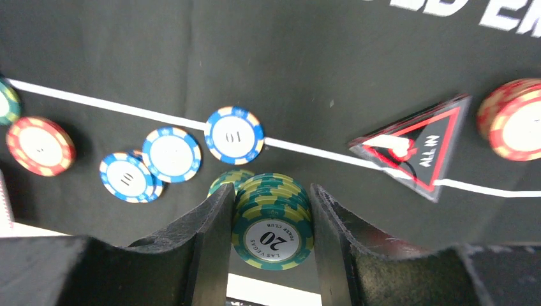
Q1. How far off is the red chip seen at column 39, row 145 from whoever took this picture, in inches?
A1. 7.4

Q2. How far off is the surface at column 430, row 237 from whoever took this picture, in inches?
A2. 8.1

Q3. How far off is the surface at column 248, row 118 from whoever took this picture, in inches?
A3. 7.0

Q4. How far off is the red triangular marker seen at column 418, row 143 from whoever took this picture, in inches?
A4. 6.6

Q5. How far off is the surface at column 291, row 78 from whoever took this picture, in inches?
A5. 6.6

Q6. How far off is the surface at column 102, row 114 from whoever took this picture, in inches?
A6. 7.5

